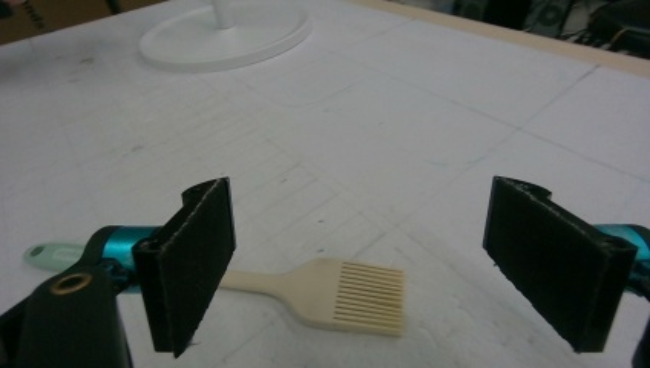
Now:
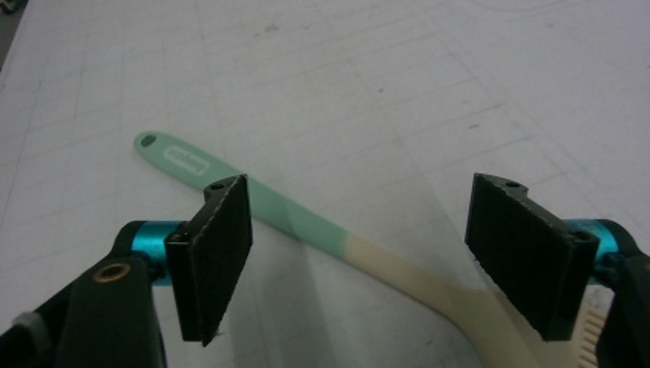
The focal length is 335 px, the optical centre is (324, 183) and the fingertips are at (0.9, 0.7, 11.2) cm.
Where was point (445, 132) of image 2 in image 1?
[266, 189]
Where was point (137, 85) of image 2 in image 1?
[20, 213]
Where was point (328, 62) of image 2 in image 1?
[183, 162]
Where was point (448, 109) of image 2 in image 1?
[267, 174]
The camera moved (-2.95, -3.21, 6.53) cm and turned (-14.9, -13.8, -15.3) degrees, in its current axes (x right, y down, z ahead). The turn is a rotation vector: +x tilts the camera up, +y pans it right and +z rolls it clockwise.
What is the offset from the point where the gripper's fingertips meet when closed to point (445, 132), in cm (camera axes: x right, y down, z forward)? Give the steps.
Match in image 1: (266, 189)
Lens distortion: small
Without the rotation = (266, 189) rotated by (14.9, 13.8, 15.3) degrees = (359, 96)
Parallax in x = 359 - 445 = -86 px
Pixels from centre = 359 - 324 = 35 px
Depth = (focal length * move right - pixels from centre * move ahead) / parallax = (335 * (-2.95) - 35 * 6.53) / (-86) = (-988.25 - 228.55) / (-86) = -1216.8 / (-86) = 14.1 cm
Right of the camera = (x - centre x) * depth / focal length = (445 - 324) * 14.1 / 335 = 5.1 cm
Down from the camera = (y - centre y) * depth / focal length = (132 - 183) * 14.1 / 335 = -2.1 cm
Offset = (right, down, depth) - fingertips = (5.1, -2.1, 14.1) - (0.9, 0.7, 11.2) = (4.2, -2.8, 2.9) cm
Between the fingers? no
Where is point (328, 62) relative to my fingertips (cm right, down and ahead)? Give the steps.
Match in image 1: (183, 162)
Lens distortion: small
Without the rotation = (183, 162) rotated by (14.9, 13.8, 15.3) degrees = (286, 50)
Parallax in x = 286 - 328 = -42 px
Pixels from centre = 286 - 324 = -38 px
Depth = (focal length * move right - pixels from centre * move ahead) / parallax = (335 * (-2.95) - (-38) * 6.53) / (-42) = (-988.25 - (-248.14)) / (-42) = -740.11 / (-42) = 17.6 cm
Right of the camera = (x - centre x) * depth / focal length = (328 - 324) * 17.6 / 335 = 0.2 cm
Down from the camera = (y - centre y) * depth / focal length = (62 - 183) * 17.6 / 335 = -6.4 cm
Offset = (right, down, depth) - fingertips = (0.2, -6.4, 17.6) - (0.9, 0.7, 11.2) = (-0.7, -7.1, 6.4) cm
Between the fingers? no
